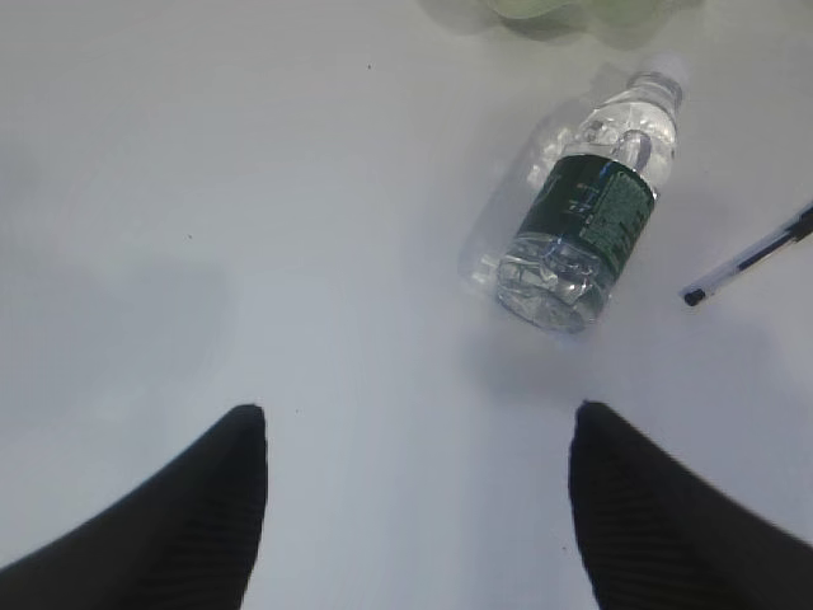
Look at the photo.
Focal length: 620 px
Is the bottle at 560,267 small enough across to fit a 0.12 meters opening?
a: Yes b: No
a
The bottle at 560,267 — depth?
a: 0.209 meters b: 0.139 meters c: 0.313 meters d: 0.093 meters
c
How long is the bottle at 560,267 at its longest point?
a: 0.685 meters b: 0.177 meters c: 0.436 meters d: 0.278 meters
b
